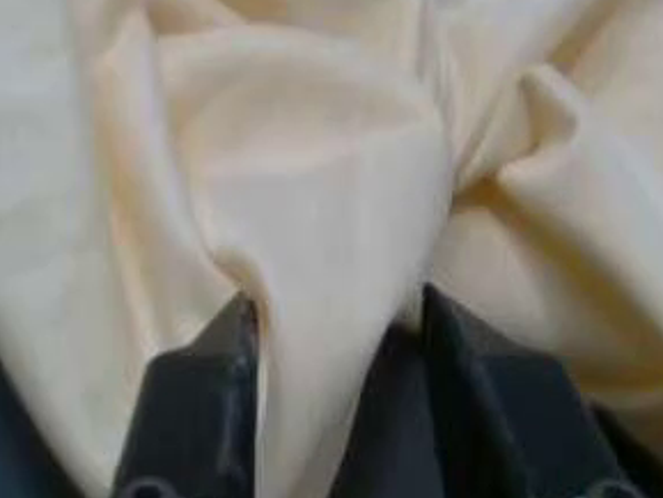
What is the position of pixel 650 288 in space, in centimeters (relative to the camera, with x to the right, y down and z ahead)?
(8.2, 0.8, 20.0)

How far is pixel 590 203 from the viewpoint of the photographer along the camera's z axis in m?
0.212

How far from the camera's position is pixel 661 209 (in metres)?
0.213

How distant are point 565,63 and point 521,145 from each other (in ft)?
0.094

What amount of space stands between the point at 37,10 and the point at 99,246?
62 mm

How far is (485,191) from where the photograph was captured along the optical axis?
230 millimetres

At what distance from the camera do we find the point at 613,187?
213 mm

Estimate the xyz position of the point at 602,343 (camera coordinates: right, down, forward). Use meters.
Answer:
(0.075, 0.020, 0.213)

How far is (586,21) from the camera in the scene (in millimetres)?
243

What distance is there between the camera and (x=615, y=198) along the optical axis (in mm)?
212

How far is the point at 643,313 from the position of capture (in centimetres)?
20.1

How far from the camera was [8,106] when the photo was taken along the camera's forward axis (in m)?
0.180

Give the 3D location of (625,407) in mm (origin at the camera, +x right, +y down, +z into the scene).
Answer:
(83, 34, 215)

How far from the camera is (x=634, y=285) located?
0.662ft
